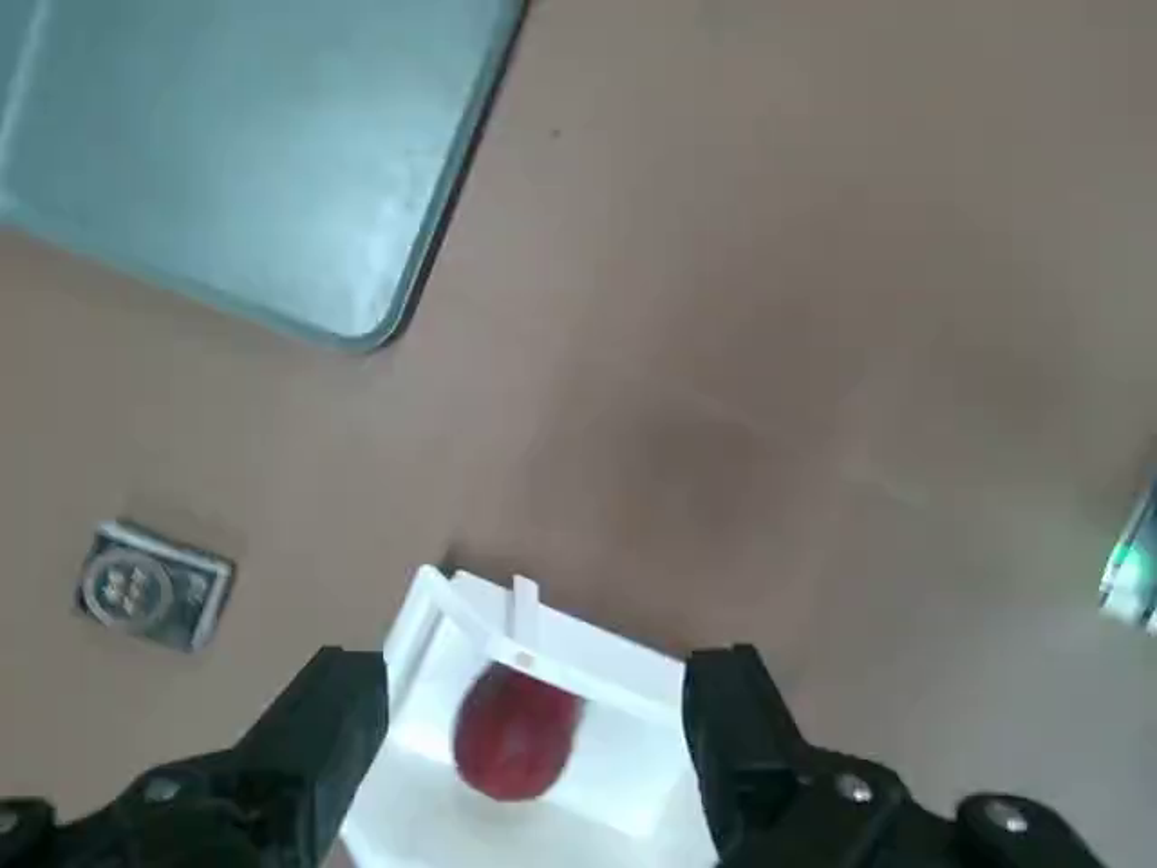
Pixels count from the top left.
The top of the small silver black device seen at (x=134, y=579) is 2.5 centimeters above the table.
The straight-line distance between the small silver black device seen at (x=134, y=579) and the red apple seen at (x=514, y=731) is 23.8 centimeters.
